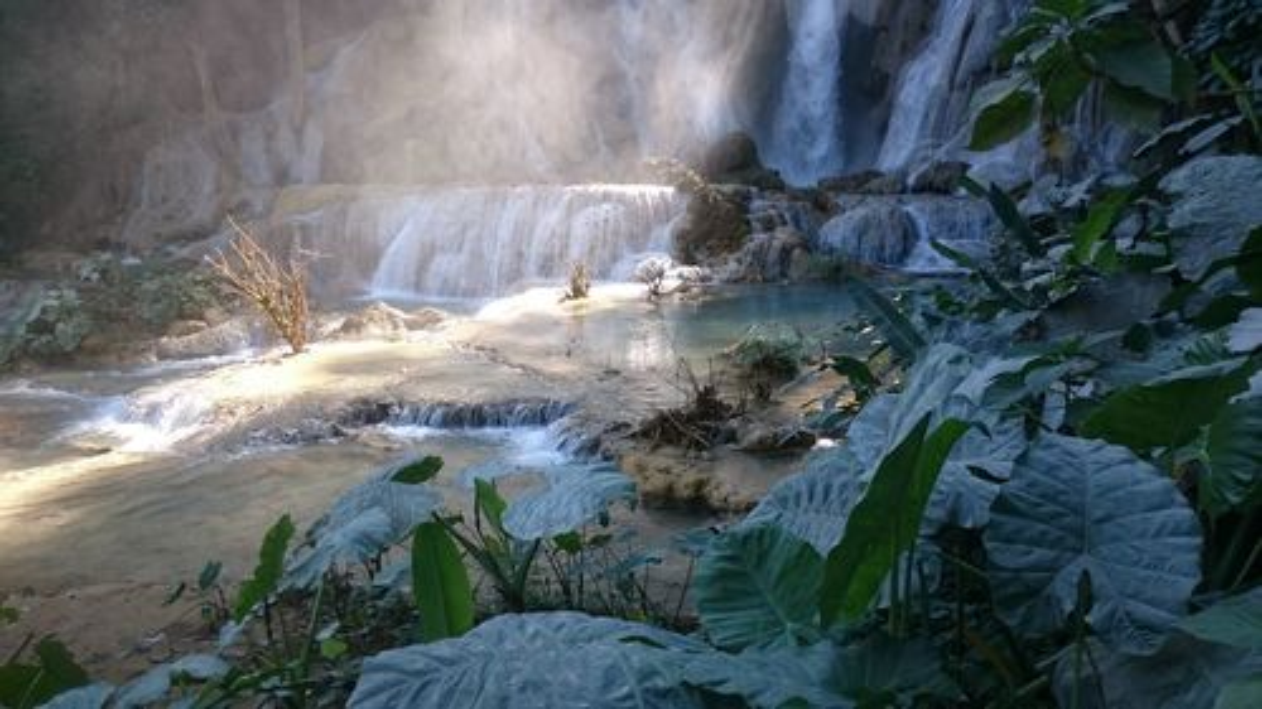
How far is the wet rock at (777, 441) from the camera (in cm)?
437.9
